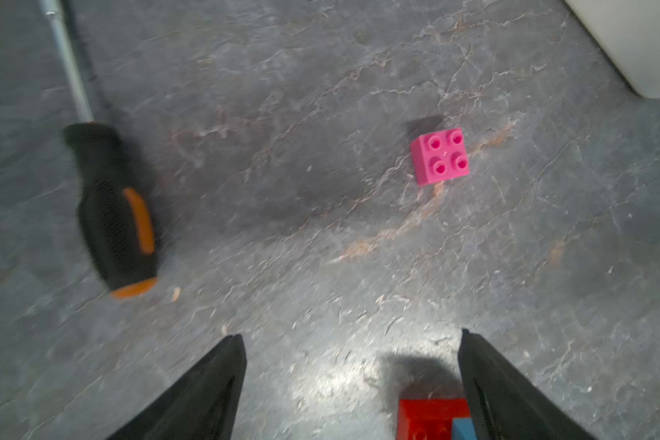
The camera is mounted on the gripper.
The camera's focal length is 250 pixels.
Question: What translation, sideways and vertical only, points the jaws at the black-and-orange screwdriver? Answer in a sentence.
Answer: Shift it 10.5 cm left and 4.1 cm up.

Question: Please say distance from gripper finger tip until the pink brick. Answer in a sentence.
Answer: The pink brick is 11.4 cm away.

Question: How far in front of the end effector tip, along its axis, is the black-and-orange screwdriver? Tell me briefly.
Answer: 3.8 cm along the approach axis.

